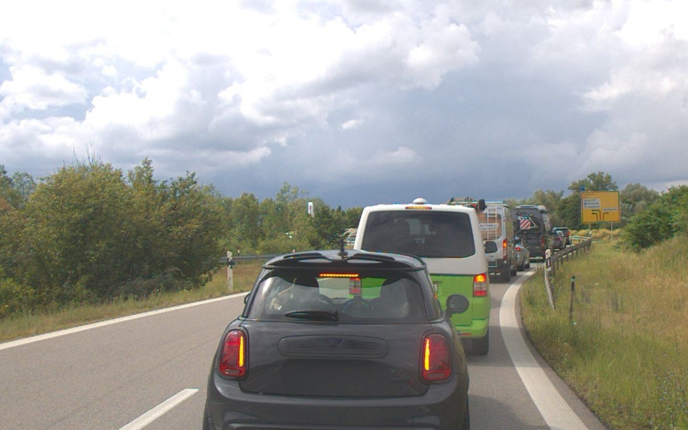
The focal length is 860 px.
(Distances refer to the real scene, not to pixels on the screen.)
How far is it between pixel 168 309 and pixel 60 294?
8840 millimetres

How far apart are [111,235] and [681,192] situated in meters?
54.5

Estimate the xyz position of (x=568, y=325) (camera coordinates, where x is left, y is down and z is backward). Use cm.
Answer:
(-355, 166, -1340)

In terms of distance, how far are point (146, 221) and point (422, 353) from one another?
24290 mm

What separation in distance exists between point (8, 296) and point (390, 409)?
19702mm

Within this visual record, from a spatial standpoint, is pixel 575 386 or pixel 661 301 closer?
pixel 575 386

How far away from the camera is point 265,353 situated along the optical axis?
5.34 m

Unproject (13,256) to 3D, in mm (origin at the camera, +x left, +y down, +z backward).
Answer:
(9619, 1175, -25237)

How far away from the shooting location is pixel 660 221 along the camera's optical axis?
67.9 meters

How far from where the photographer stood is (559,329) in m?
13.1

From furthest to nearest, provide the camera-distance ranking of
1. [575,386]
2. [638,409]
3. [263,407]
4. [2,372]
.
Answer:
[2,372]
[575,386]
[638,409]
[263,407]

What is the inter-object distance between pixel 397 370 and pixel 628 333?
9142 mm

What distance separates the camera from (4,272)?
24526mm

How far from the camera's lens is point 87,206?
30627 millimetres

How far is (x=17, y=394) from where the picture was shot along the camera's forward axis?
8.49m

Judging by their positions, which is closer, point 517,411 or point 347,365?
point 347,365

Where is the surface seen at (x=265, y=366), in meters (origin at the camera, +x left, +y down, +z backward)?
(0.48, 0.90, -5.31)

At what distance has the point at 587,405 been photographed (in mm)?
7898

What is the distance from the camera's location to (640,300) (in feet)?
62.7

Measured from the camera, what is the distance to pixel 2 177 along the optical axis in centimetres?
7736

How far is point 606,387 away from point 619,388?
0.72 feet

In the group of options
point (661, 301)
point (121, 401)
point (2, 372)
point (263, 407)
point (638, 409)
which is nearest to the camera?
point (263, 407)

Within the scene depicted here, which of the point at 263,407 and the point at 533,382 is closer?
the point at 263,407
